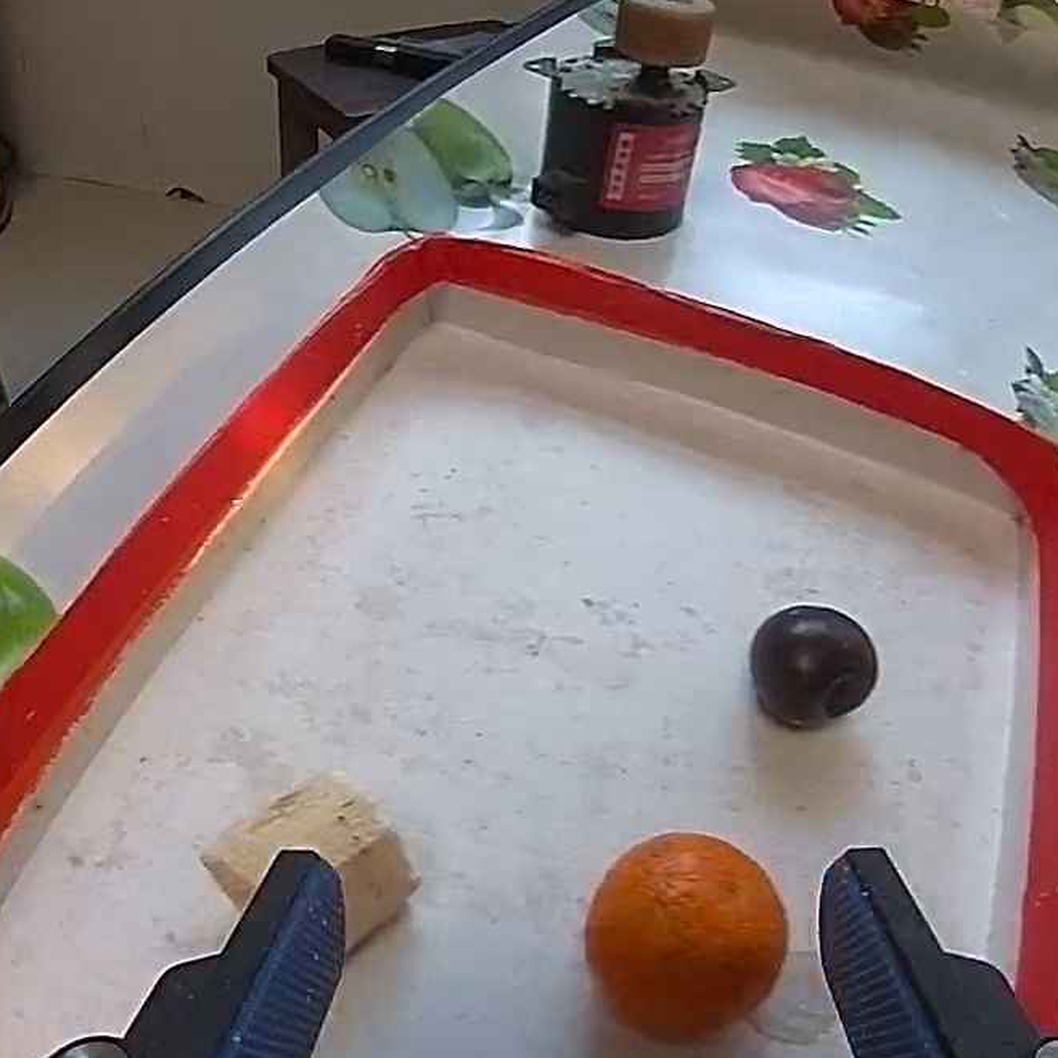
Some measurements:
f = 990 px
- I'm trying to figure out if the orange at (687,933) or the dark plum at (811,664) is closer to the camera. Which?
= orange
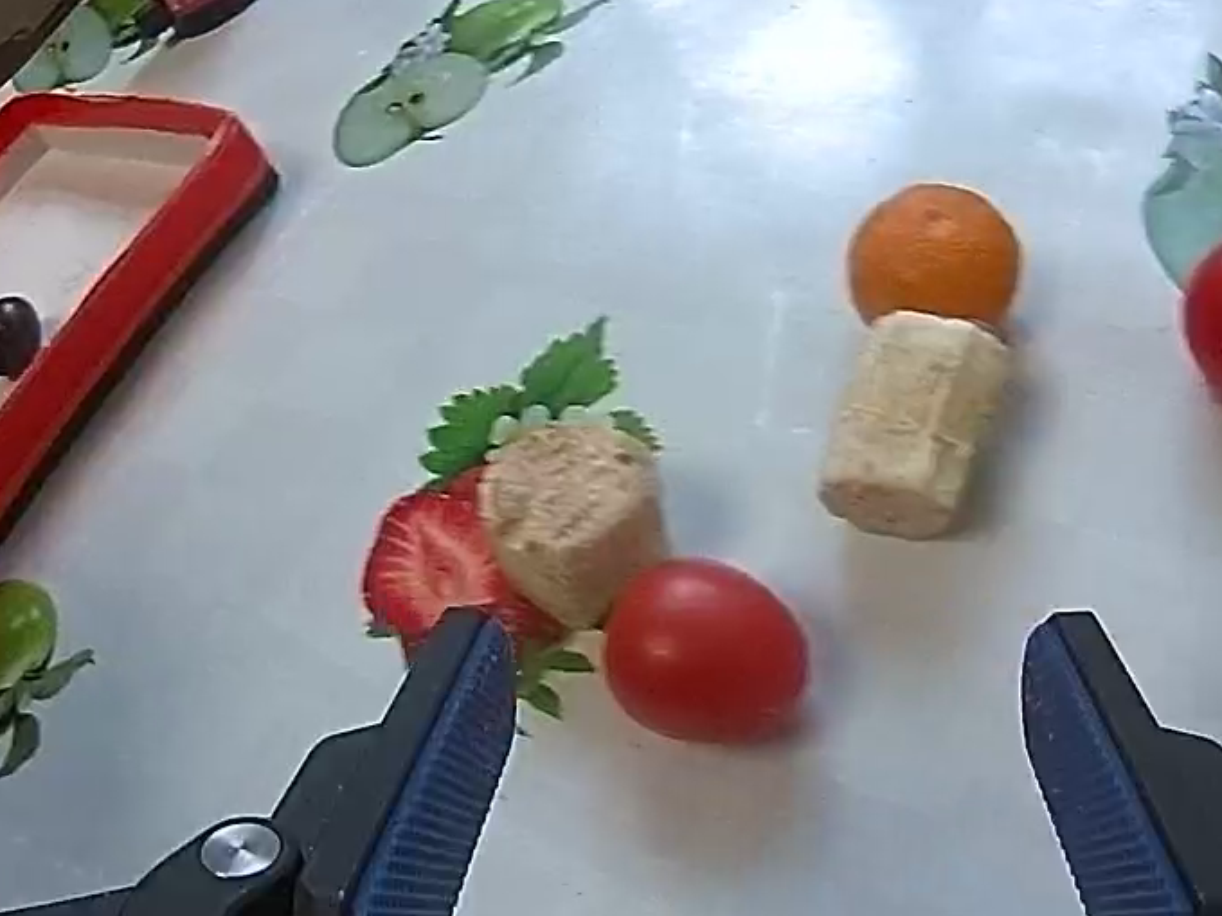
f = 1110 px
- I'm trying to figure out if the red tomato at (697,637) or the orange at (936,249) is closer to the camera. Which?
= red tomato
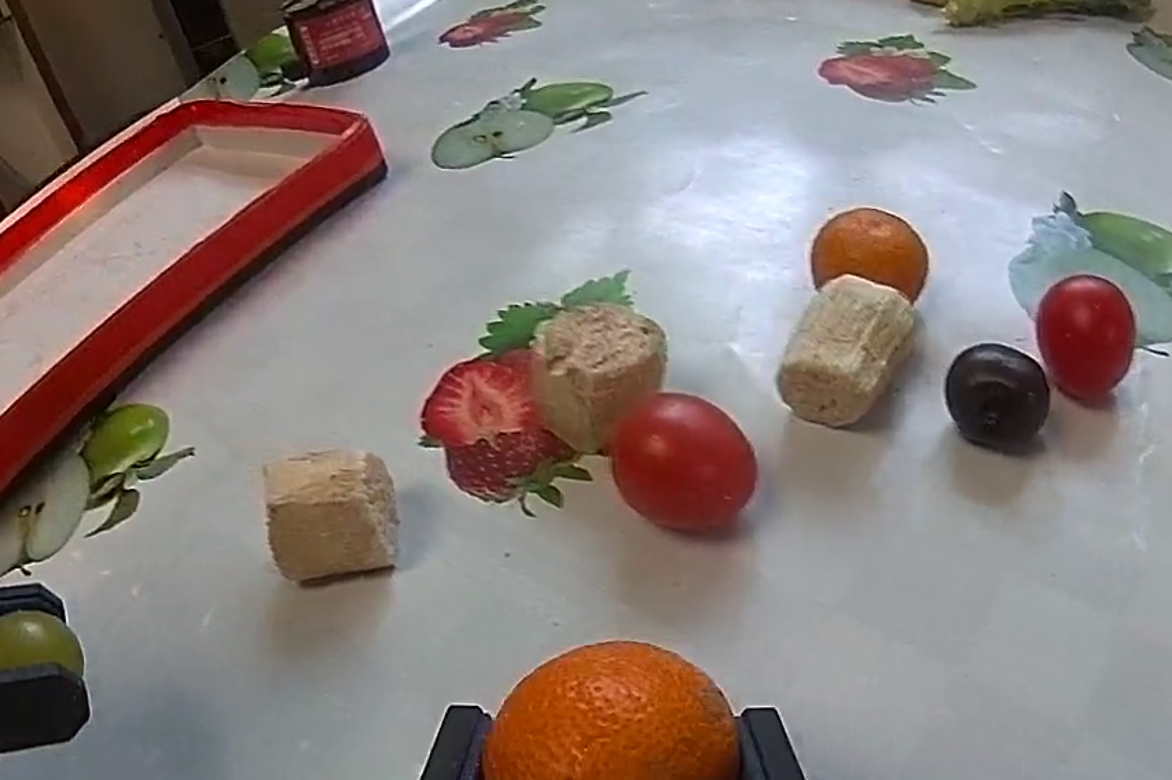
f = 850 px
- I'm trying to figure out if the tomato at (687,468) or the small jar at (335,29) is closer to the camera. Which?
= tomato
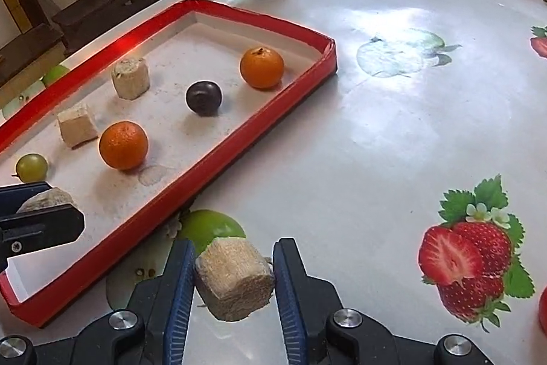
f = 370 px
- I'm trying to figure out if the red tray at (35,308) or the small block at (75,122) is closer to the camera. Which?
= red tray
